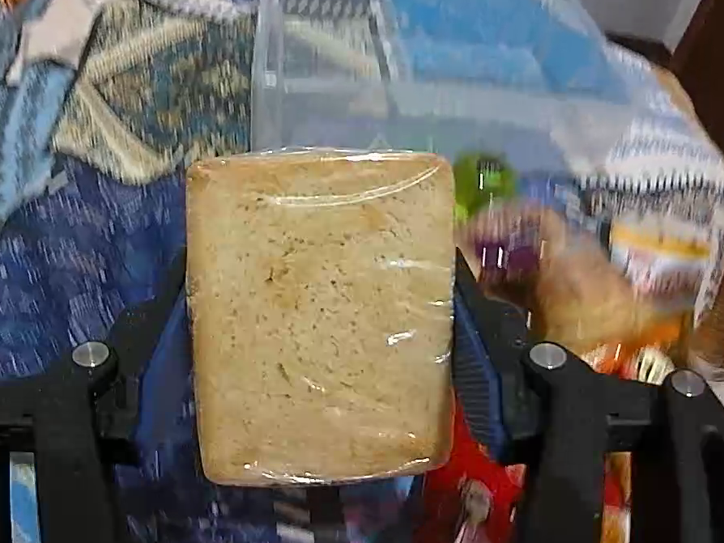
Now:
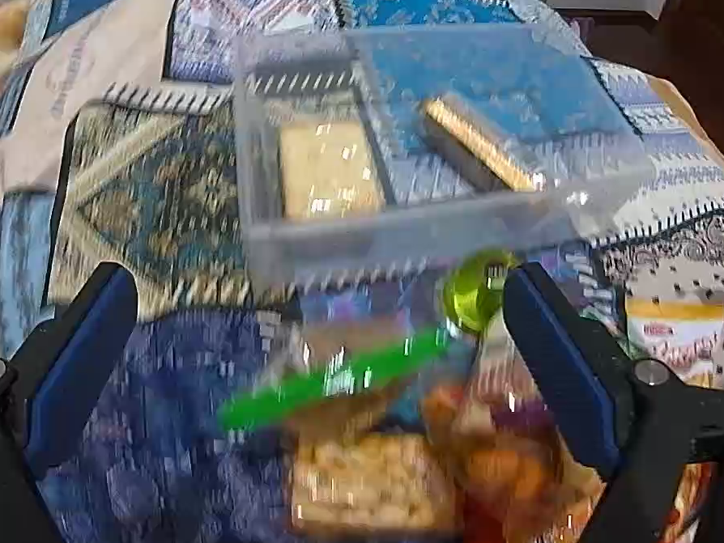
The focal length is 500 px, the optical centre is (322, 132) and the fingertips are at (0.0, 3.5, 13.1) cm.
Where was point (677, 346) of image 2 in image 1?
[659, 277]
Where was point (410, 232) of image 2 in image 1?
[408, 136]
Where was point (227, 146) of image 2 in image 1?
[245, 48]
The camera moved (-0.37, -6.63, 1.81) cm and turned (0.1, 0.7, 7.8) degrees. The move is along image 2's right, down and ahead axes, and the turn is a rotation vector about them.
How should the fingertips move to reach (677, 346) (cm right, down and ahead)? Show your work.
In image 1: (659, 277)
Lens distortion: too large to triangulate
Estimated depth ≈ 20.6 cm
Right of the camera ≈ 19.8 cm
Down from the camera ≈ 11.9 cm
From the fingertips = (right, down, depth) - fingertips = (19.8, 11.9, 20.6) - (0.0, 3.5, 13.1) = (19.8, 8.4, 7.5) cm
Between the fingers? no
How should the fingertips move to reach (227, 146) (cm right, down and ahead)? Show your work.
In image 1: (245, 48)
Lens distortion: small
Corrected for the turn = (245, 48) rotated by (-0.1, -0.7, -7.8) degrees = (228, 60)
Disparity in y = 60 - 146 = -86 px
Pixels from centre = 60 - 132 = -72 px
Depth = (focal length · move down - pixels from centre · move ahead) / disparity = (500 · (-6.63) - (-72) · 1.81) / (-86) = (-3315 - (-130.32)) / (-86) = -3184.68 / (-86) = 37.0 cm
Right of the camera = (x - centre x) · depth / focal length = (227 - 322) · 37.0 / 500 = -7.0 cm
Down from the camera = (y - centre y) · depth / focal length = (146 - 132) · 37.0 / 500 = 1.0 cm
From the fingertips = (right, down, depth) - fingertips = (-7.0, 1.0, 37.0) - (0.0, 3.5, 13.1) = (-7.0, -2.5, 23.9) cm
Between the fingers? no
